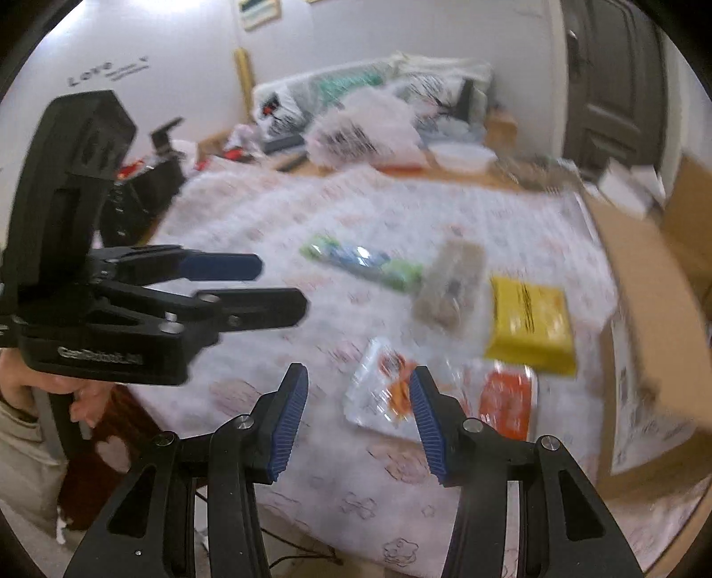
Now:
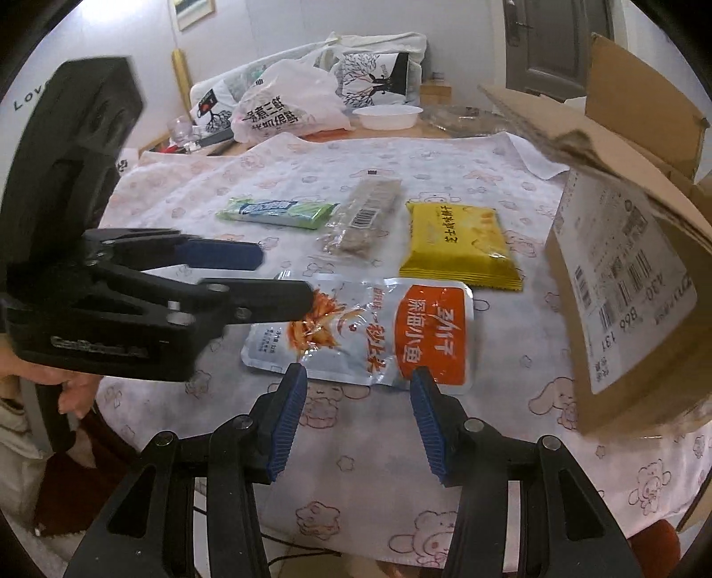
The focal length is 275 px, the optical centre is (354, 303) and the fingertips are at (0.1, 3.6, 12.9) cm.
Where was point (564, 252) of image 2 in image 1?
[615, 349]
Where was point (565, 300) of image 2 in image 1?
[607, 387]
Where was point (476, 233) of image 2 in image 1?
[548, 317]
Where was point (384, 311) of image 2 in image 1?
[471, 390]
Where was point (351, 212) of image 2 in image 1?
[441, 278]
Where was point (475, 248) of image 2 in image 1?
[546, 333]
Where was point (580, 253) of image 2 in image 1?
[627, 355]
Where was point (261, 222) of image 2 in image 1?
[349, 269]
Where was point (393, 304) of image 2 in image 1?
[478, 384]
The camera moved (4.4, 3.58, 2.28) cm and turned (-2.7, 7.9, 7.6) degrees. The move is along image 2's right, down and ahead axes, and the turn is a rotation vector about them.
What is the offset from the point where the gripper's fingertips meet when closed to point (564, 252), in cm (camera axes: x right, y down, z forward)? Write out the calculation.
Same point in image 1: (615, 349)
Lens distortion: too large to triangulate
Estimated depth ~ 14.2 cm
Right of the camera ~ 14.1 cm
Down from the camera ~ -3.4 cm
From the fingertips = (right, down, depth) - fingertips = (14.1, -3.4, 14.2) - (0.1, 3.6, 12.9) = (14.0, -7.0, 1.3) cm
Between the fingers? no
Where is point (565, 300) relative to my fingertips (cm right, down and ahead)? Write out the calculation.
Same point in image 1: (607, 387)
Lens distortion: too large to triangulate
Estimated depth ~ 13.8 cm
Right of the camera ~ 13.6 cm
Down from the camera ~ -0.2 cm
From the fingertips = (right, down, depth) - fingertips = (13.6, -0.2, 13.8) - (0.1, 3.6, 12.9) = (13.5, -3.8, 0.9) cm
Between the fingers? no
